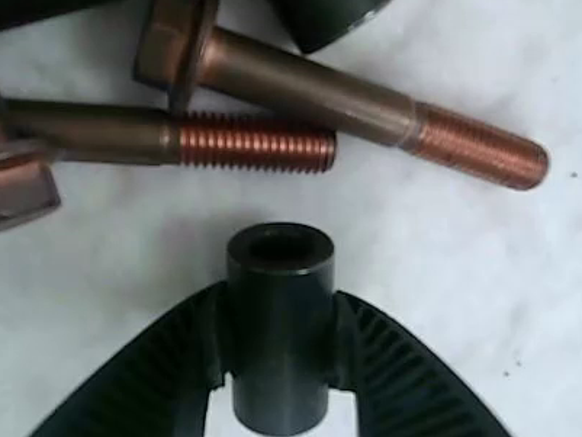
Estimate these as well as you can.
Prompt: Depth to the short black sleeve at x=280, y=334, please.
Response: 109 millimeters

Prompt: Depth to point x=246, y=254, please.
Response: 109 millimeters

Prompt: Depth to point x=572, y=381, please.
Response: 137 millimeters

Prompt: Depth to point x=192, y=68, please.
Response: 97 millimeters

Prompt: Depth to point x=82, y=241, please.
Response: 115 millimeters

